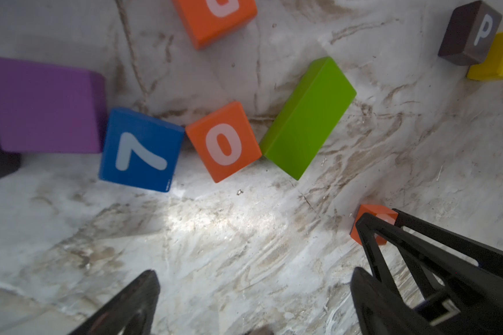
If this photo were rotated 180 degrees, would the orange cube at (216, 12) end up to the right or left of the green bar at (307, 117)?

Right.

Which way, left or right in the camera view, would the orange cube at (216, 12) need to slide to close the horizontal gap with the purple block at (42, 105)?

Left.

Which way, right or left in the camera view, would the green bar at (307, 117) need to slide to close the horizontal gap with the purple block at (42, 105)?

Left.

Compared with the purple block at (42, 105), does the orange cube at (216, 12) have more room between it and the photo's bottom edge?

Yes.

